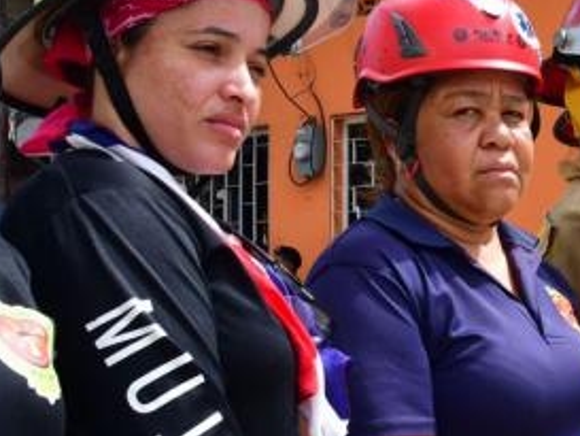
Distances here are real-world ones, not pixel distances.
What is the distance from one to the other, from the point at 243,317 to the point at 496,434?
1.98 ft

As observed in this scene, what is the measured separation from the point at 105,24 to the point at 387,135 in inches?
28.3

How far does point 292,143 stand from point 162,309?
35.4 ft

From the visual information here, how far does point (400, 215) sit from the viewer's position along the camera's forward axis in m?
2.38

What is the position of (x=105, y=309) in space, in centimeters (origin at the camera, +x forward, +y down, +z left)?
(167, 11, 22)

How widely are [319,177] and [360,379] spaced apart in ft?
32.7

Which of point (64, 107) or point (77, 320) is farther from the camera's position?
point (64, 107)

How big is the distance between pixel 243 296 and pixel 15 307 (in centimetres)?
35

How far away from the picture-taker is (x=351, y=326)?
2.17m

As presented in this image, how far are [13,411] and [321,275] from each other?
908 mm

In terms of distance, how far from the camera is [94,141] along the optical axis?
6.24ft

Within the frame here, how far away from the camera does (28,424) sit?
1.48 metres

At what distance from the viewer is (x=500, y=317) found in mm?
2267

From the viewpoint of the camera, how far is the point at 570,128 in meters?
2.95

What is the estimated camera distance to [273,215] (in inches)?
498

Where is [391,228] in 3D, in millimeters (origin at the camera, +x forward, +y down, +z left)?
(2334, 19, -182)

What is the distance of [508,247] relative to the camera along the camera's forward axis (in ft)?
8.24

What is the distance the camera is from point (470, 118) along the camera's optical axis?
240 cm

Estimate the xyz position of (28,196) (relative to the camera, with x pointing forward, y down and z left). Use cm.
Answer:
(183, -3, 34)

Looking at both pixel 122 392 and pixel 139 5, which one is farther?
pixel 139 5
